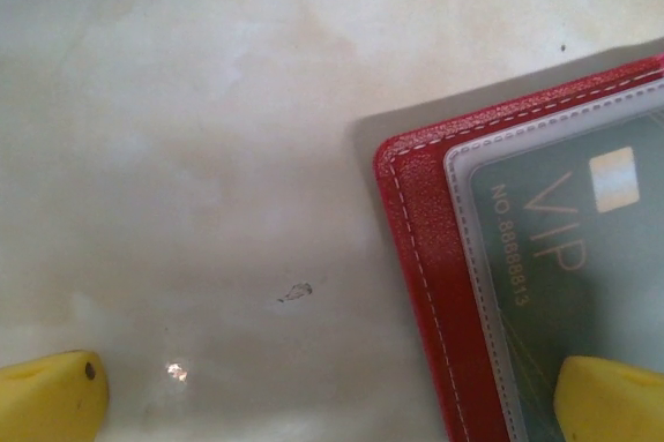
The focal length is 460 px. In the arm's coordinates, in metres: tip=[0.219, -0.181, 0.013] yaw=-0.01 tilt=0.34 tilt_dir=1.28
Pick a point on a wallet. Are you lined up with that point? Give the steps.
Wallet: pixel (544, 211)
Spot straight below the gripper: (330, 370)
Error right in the picture ≈ 0.040 m
Error up in the picture ≈ 0.034 m
Picture right, in the arm's axes = (cos(yaw), sin(yaw)) = (cos(-0.01), sin(-0.01)) = (1.000, -0.010)
Picture up, in the arm's axes = (-sin(yaw), cos(yaw)) = (0.010, 1.000)
Move = error right × picture right + error up × picture up = 0.040 × (1.000, -0.010) + 0.034 × (0.010, 1.000) = (0.040, 0.034) m
New position = tip + move = (0.219, -0.181) + (0.040, 0.034) = (0.259, -0.147) m
Length of the move = √(0.040² + 0.034²) = 0.052 m
Lined up (within 0.02 m)? 0.052 ≥ 0.02, so no
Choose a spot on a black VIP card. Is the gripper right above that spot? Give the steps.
Black VIP card: pixel (592, 226)
Spot straight below the gripper: (330, 370)
Error right in the picture ≈ 0.050 m
Error up in the picture ≈ 0.031 m
Picture right, in the arm's axes = (cos(yaw), sin(yaw)) = (cos(-0.01), sin(-0.01)) = (1.000, -0.010)
Picture up, in the arm's axes = (-sin(yaw), cos(yaw)) = (0.010, 1.000)
Move = error right × picture right + error up × picture up = 0.050 × (1.000, -0.010) + 0.031 × (0.010, 1.000) = (0.050, 0.030) m
New position = tip + move = (0.219, -0.181) + (0.050, 0.030) = (0.269, -0.151) m
Length of the move = √(0.050² + 0.030²) = 0.058 m
Lined up (within 0.02 m)? 0.058 ≥ 0.02, so no
